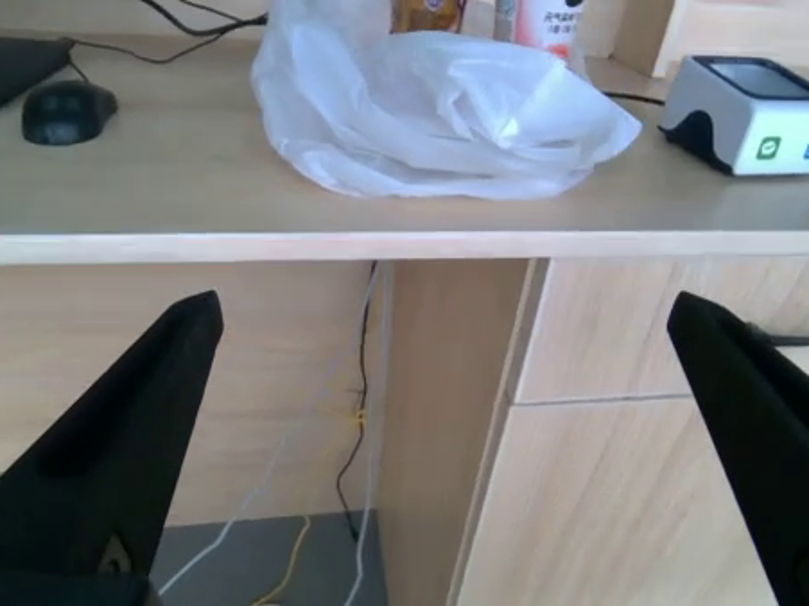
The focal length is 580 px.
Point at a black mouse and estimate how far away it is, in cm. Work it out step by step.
Location: (69, 110)
Edge pixels: (22, 112), (115, 112)
Size in pixels = 115 - 22 = 93 px
True size: about 6.3 cm
Depth = focal length * true size / size in pixels = 580 * 6.3 / 93 = 39.3 cm
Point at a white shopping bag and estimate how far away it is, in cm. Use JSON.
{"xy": [443, 108], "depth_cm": 27.8}
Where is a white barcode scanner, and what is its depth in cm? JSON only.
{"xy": [757, 110], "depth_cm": 42.8}
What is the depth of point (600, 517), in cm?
57.6
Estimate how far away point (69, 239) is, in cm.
30.5
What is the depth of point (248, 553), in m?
1.13
